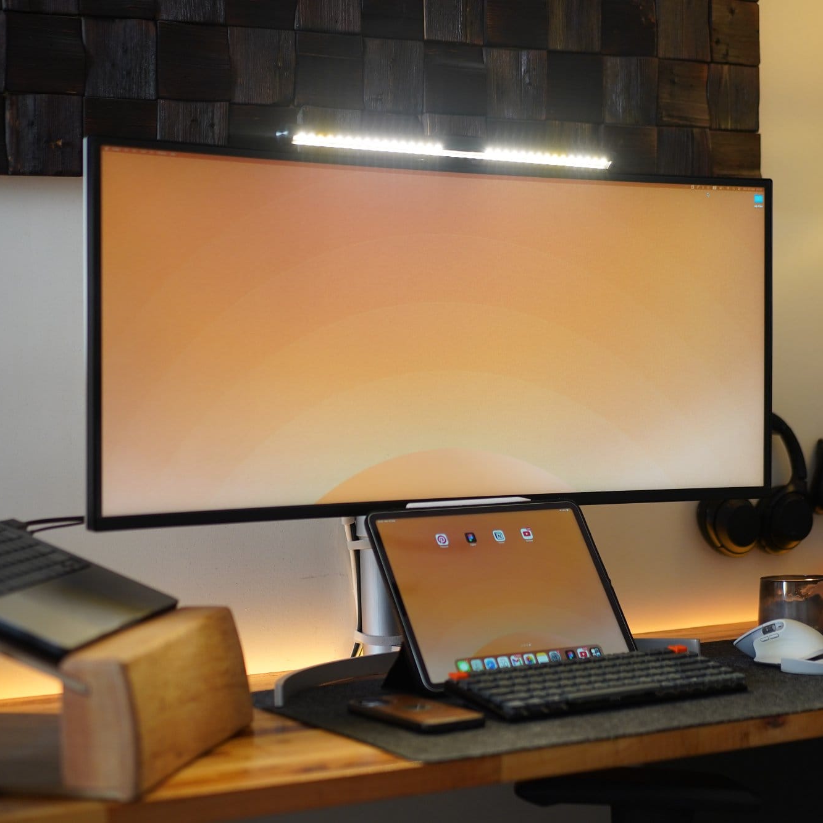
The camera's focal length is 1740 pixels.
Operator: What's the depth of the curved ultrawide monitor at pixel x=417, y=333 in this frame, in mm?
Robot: Approximately 1956 mm.
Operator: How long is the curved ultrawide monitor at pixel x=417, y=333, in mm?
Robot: around 760 mm
